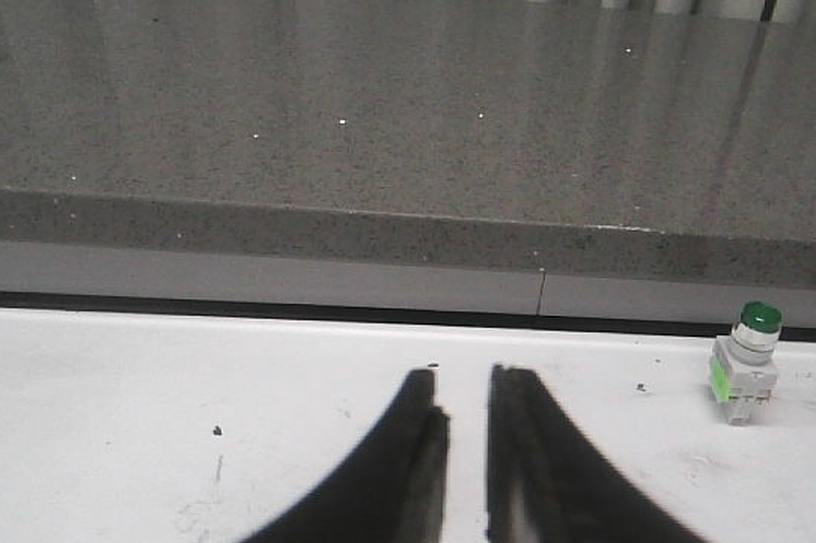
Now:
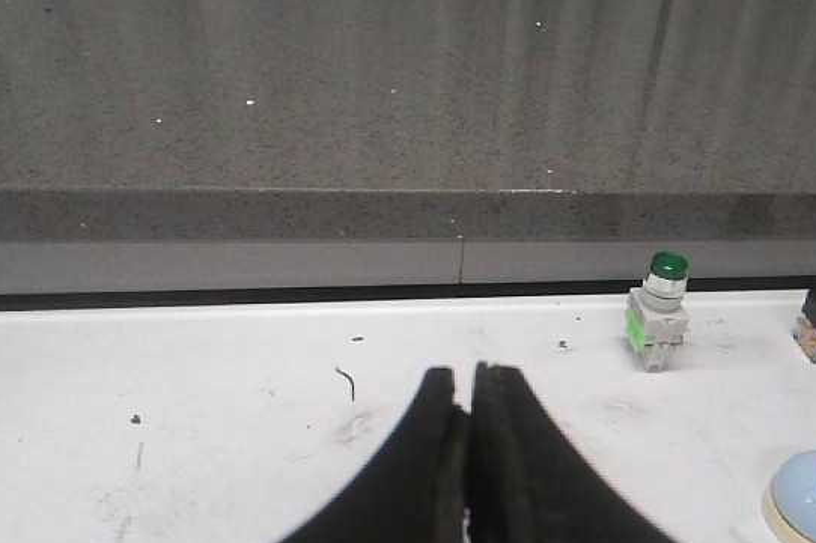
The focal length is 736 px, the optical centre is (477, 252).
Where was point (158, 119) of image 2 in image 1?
[255, 134]
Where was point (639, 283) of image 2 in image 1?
[726, 330]
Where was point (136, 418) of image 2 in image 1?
[217, 430]
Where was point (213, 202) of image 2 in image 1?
[303, 221]
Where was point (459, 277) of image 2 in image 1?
[539, 309]
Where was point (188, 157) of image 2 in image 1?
[282, 174]
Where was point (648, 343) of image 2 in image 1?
[733, 396]
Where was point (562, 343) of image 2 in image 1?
[640, 386]
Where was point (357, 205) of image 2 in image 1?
[442, 232]
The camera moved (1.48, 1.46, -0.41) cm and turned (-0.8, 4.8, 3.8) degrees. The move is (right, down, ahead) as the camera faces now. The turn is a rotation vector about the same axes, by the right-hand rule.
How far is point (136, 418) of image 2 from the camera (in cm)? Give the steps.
Same point in image 1: (217, 430)
Lens distortion: small
Without the rotation = (217, 430) rotated by (0.8, -4.8, -3.8) degrees = (159, 444)
Parallax in y = 444 - 418 = 26 px
Pixels from centre = 444 - 252 = 192 px
Depth = (focal length · move down - pixels from centre · move ahead) / parallax = (736 · 1.46 - 192 · (-0.41)) / 26 = (1074.56 - (-78.72)) / 26 = 1153.28 / 26 = 44.4 cm
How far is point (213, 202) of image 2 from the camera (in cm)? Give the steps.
Same point in image 1: (303, 221)
Lens distortion: small
Without the rotation = (303, 221) rotated by (0.8, -4.8, -3.8) degrees = (234, 224)
Parallax in y = 224 - 202 = 22 px
Pixels from centre = 224 - 252 = -28 px
Depth = (focal length · move down - pixels from centre · move ahead) / parallax = (736 · 1.46 - (-28) · (-0.41)) / 22 = (1074.56 - 11.48) / 22 = 1063.08 / 22 = 48.3 cm
